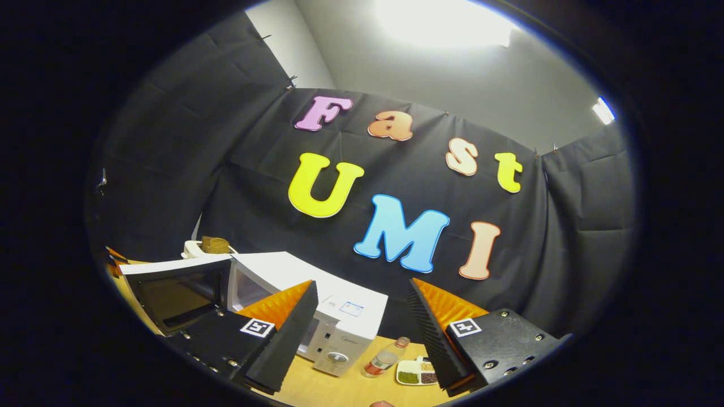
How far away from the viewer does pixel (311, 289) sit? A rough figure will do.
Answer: Looks like 14cm.
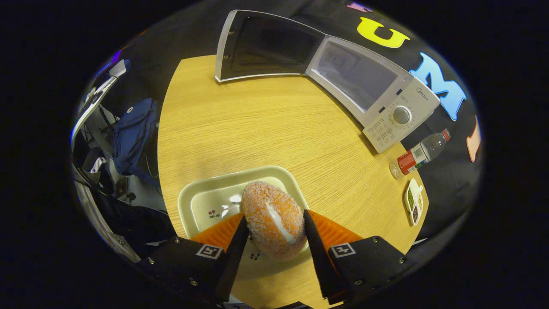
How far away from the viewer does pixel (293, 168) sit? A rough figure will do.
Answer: Looks like 20cm.
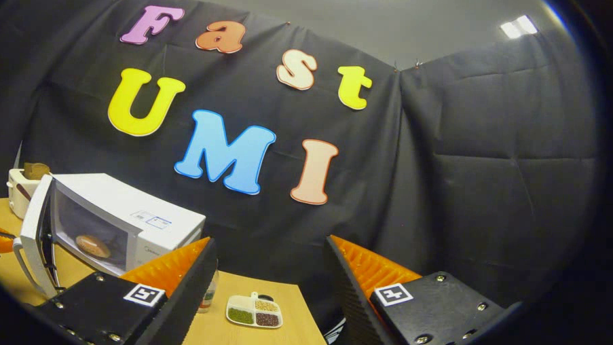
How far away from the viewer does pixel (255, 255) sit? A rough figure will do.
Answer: Looks like 80cm.
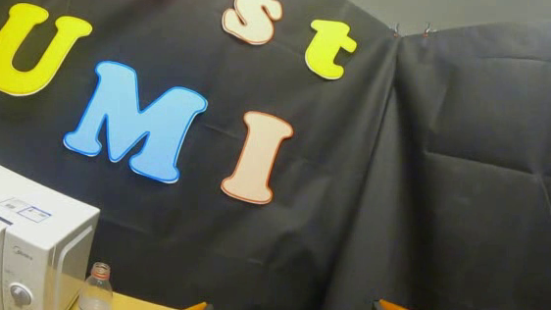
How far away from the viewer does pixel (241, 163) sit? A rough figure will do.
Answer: Looks like 89cm.
